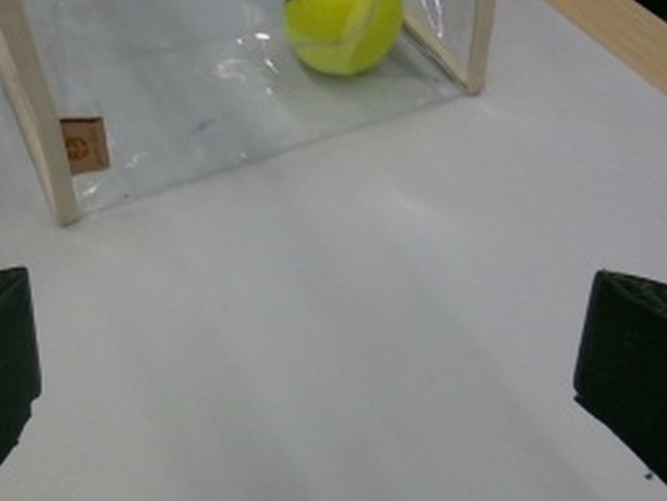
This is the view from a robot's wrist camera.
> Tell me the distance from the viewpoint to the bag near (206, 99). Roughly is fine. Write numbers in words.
Twelve inches.
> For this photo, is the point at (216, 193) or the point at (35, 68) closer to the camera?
The point at (35, 68).
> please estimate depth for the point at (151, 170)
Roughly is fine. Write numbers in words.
Eleven inches.
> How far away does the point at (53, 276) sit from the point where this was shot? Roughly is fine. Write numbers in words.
Nine inches.
